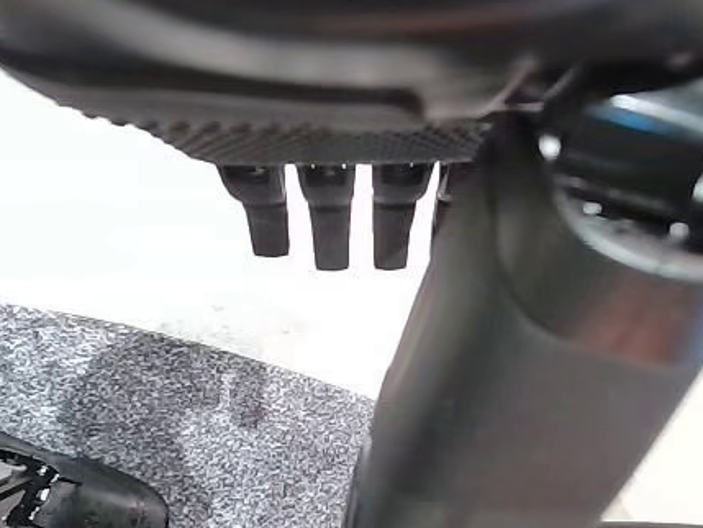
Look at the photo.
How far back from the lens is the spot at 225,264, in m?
0.544 meters
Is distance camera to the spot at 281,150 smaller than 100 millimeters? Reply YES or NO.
YES
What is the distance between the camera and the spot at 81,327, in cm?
48.0 centimeters
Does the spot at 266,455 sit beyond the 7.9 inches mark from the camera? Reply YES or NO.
YES
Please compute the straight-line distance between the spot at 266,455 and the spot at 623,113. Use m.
0.513 meters
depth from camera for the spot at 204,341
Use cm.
51.4 centimeters
